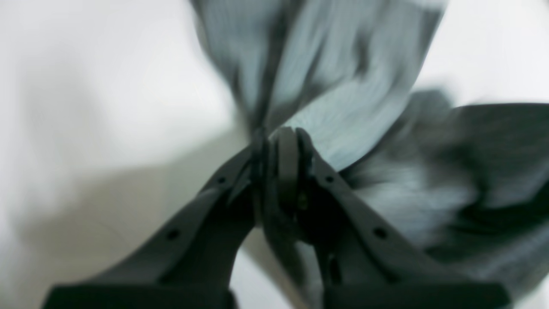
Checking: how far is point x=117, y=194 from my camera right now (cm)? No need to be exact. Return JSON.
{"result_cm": 16}
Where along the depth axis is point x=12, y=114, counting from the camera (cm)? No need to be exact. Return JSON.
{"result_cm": 17}
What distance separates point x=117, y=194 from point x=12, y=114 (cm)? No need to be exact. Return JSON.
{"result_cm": 10}
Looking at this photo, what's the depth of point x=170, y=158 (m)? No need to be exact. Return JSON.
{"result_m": 0.17}
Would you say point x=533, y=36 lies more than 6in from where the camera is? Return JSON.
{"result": true}
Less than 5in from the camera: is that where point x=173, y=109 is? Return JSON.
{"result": false}
